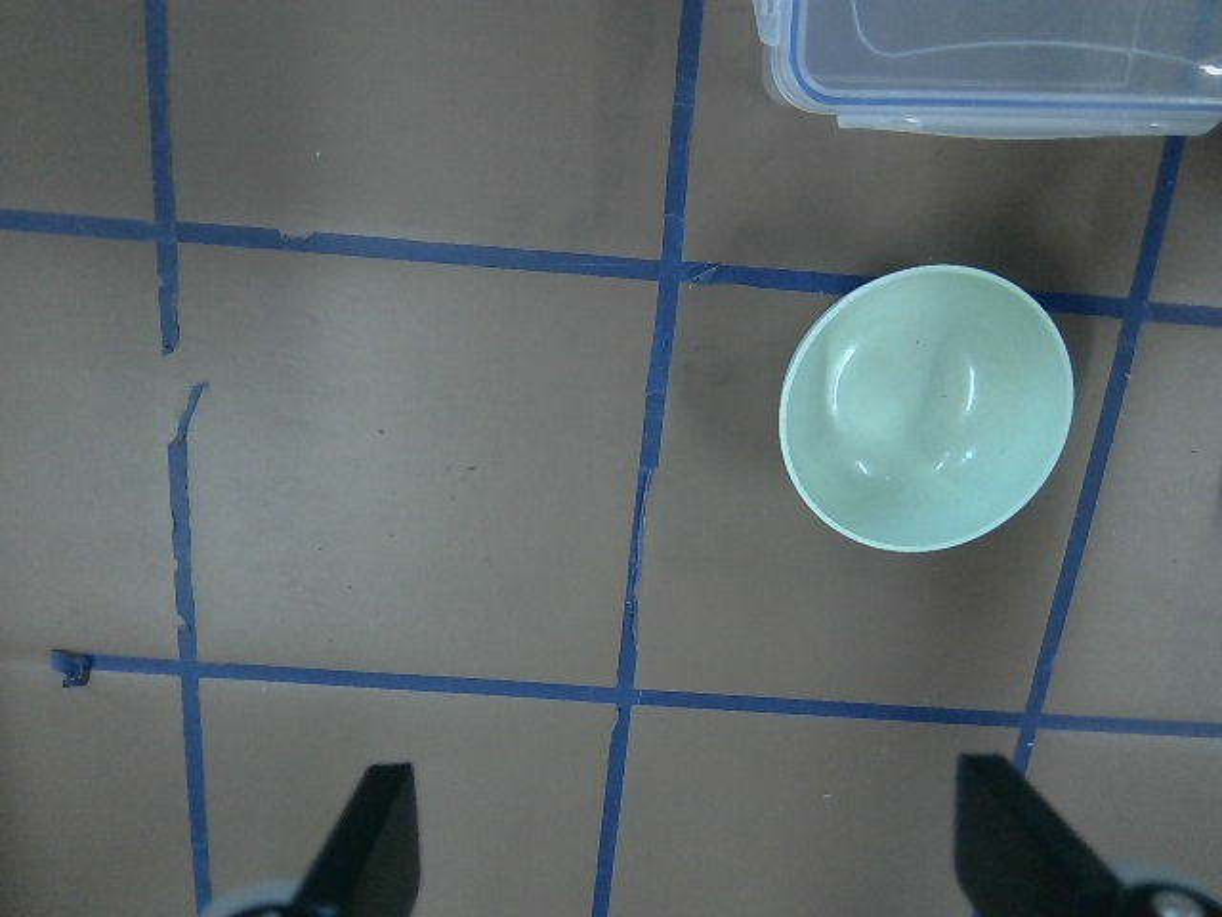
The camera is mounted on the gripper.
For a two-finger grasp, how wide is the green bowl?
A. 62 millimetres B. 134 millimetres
B. 134 millimetres
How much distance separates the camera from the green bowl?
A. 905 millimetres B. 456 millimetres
B. 456 millimetres
